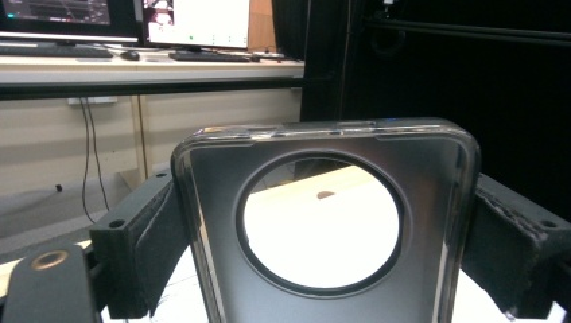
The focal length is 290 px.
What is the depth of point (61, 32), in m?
1.378
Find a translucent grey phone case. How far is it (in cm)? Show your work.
Pixel: (247, 167)
Edge pixels: (189, 220), (467, 220)
Span in pixels = 467 − 189 = 278 px
True span ≈ 7.4 cm
Depth = focal length × true span ÷ span in pixels = 290 × 7.4 ÷ 278 = 7.7 cm
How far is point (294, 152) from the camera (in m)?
0.077
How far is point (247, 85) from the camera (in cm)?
124.2
